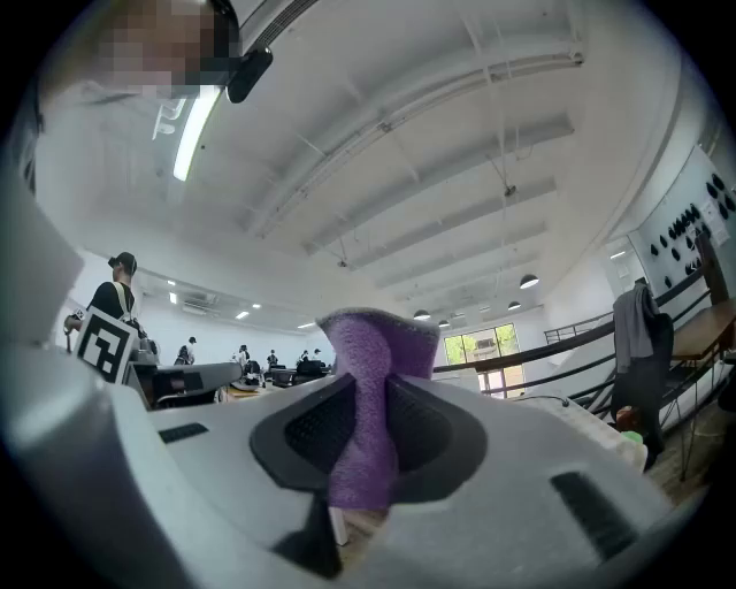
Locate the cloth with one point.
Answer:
[370,403]

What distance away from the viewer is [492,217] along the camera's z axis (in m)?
3.319

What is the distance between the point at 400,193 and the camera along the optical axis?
276.1 cm

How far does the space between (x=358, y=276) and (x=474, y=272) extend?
3.917 metres

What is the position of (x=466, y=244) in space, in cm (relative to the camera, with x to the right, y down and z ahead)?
(266.6, -123.3, 427.7)

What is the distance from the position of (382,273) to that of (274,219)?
3.623 metres

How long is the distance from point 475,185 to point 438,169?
886 millimetres

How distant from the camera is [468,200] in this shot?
2984mm

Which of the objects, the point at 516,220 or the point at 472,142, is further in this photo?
the point at 516,220

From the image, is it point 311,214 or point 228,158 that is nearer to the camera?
point 228,158

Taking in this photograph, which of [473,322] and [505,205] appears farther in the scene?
[473,322]

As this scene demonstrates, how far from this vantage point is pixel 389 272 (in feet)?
18.084

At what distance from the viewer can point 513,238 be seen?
12.811 feet

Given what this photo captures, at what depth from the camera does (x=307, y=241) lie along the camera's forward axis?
380.1cm

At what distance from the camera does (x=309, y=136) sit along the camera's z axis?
1.702 metres

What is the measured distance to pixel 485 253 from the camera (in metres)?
4.376

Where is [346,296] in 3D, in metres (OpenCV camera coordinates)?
(-0.670, 0.202, 5.301)

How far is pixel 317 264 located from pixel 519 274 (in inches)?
264.00
